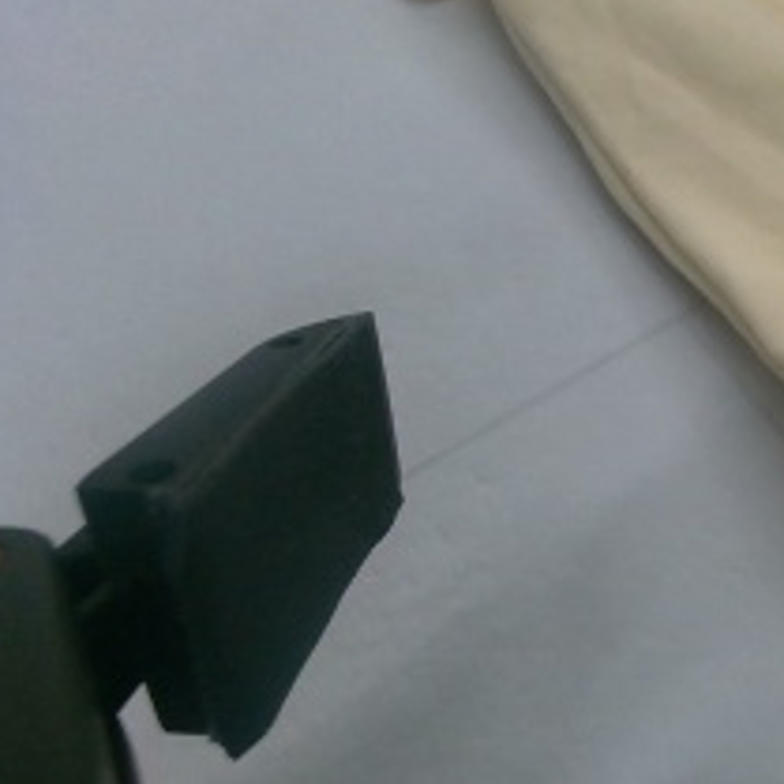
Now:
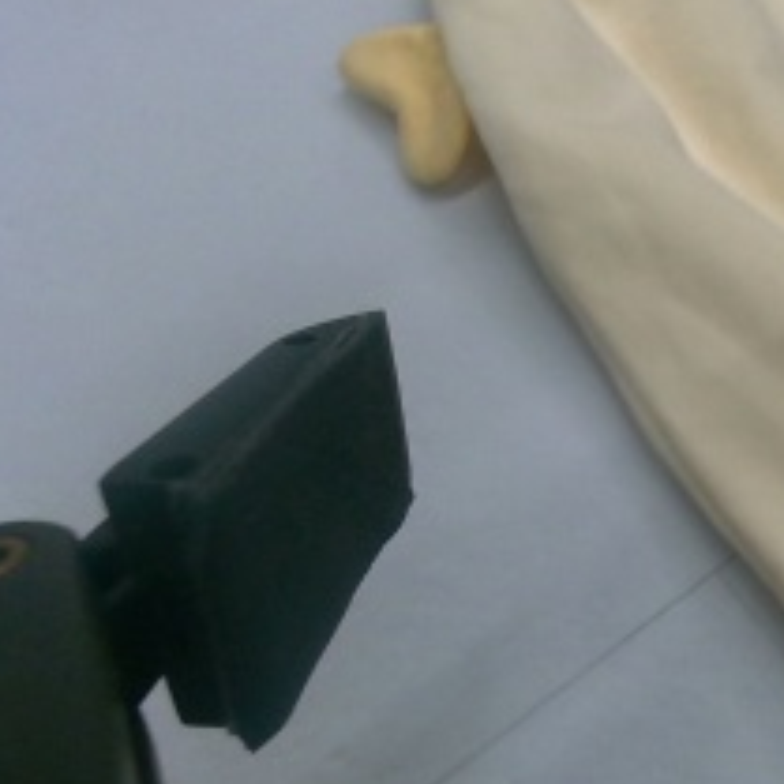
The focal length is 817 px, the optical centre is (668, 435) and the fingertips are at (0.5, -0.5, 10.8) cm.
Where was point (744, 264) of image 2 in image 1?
[703, 22]
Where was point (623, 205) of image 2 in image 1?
out of view
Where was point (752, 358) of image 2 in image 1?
[707, 106]
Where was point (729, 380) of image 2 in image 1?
[684, 126]
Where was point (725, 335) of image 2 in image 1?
[684, 87]
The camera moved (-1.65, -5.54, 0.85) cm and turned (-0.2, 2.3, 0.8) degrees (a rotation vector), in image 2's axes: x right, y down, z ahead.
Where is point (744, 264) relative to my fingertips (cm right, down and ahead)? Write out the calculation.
Match in image 1: (703, 22)
Lens distortion: small
Corrected for the turn = (703, 22) rotated by (0.2, -2.3, -0.8) degrees = (664, 19)
Shift in y = 19 - 264 = -245 px
Pixels from centre = 19 - 435 = -416 px
Depth = (focal length * move down - pixels from centre * move ahead) / shift = (817 * (-5.54) - (-416) * 0.85) / (-245) = (-4526.18 - (-353.6)) / (-245) = -4172.58 / (-245) = 17.0 cm
Right of the camera = (x - centre x) * depth / focal length = (744 - 668) * 17.0 / 817 = 1.6 cm
Down from the camera = (y - centre y) * depth / focal length = (264 - 435) * 17.0 / 817 = -3.6 cm
Offset = (right, down, depth) - fingertips = (1.6, -3.6, 17.0) - (0.5, -0.5, 10.8) = (1.1, -3.1, 6.2) cm
Between the fingers? no
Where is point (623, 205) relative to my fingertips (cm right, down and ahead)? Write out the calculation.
Match in image 1: out of view, so can't triangulate
Estimated depth: about 17.3 cm
Right of the camera = (x - centre x) * depth / focal length = (623 - 668) * 17.3 / 817 = -1.0 cm
Down from the camera = (y - centre y) * depth / focal length = (205 - 435) * 17.3 / 817 = -4.9 cm
Offset = (right, down, depth) - fingertips = (-1.0, -4.9, 17.3) - (0.5, -0.5, 10.8) = (-1.5, -4.4, 6.5) cm
Between the fingers? no
